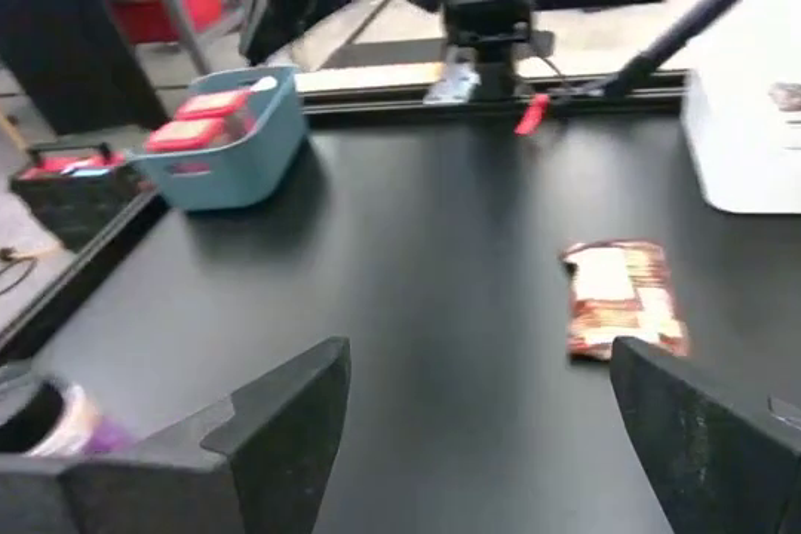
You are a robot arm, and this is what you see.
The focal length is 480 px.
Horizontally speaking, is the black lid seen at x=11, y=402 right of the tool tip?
no
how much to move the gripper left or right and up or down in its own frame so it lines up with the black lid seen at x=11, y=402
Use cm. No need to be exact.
left: 21, then down: 8
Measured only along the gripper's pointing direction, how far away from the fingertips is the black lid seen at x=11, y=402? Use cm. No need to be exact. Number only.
9
